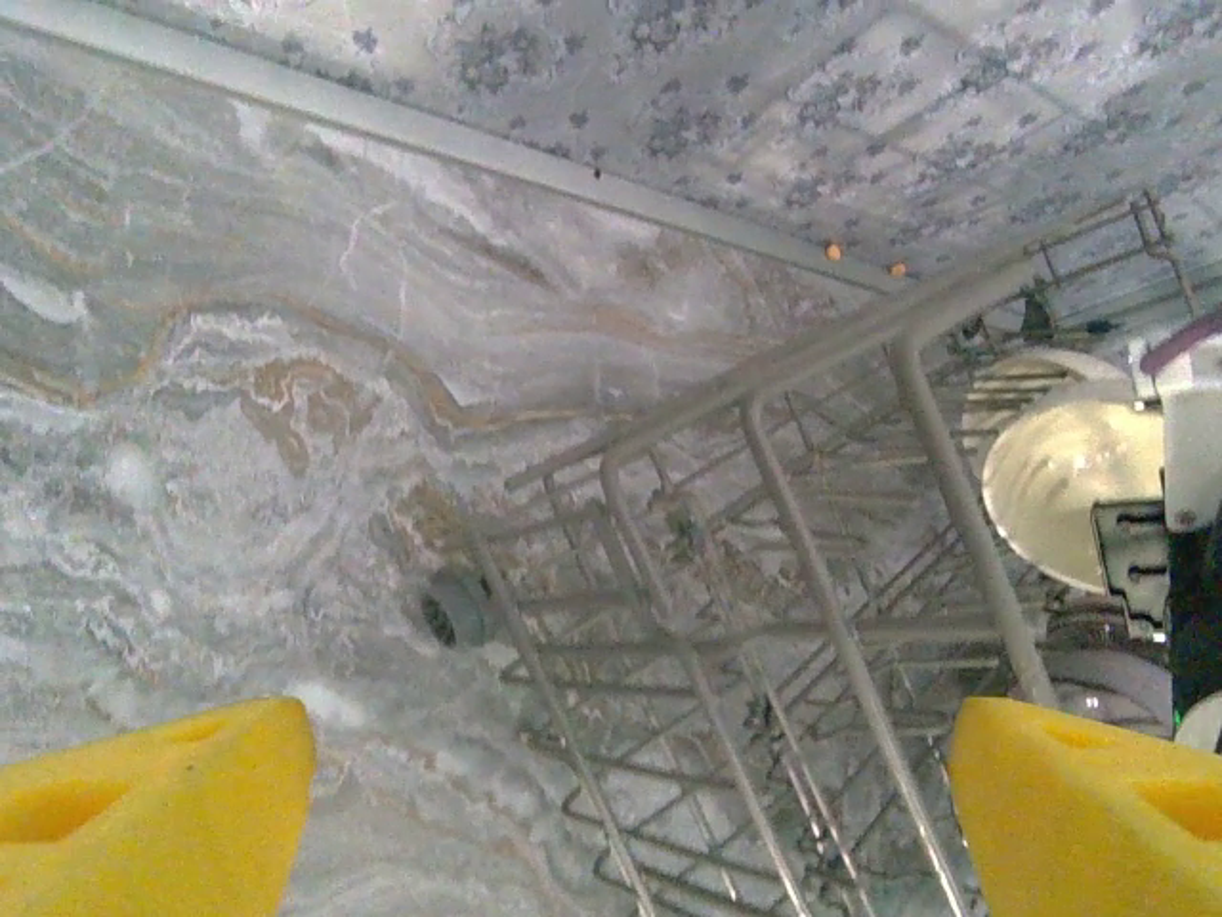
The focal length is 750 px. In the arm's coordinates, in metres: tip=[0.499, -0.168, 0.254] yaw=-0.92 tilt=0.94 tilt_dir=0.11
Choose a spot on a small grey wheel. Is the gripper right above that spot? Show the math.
Small grey wheel: pixel (455, 597)
Spot straight below the gripper: (269, 717)
Error right in the picture ≈ 0.055 m
Error up in the picture ≈ 0.045 m
Picture right, in the arm's axes = (cos(yaw), sin(yaw)) = (cos(-0.92), sin(-0.92)) = (0.606, -0.796)
Picture up, in the arm's axes = (-sin(yaw), cos(yaw)) = (0.796, 0.606)
Move = error right · picture right + error up · picture up = 0.055 · (0.606, -0.796) + 0.045 · (0.796, 0.606) = (0.069, -0.017) m
Target = tip + move = (0.499, -0.168) + (0.069, -0.017) = (0.568, -0.185) m
Length of the move = √(0.069² + (-0.017)²) = 0.071 m
Lined up (within 0.02 m)? 0.071 ≥ 0.02, so no
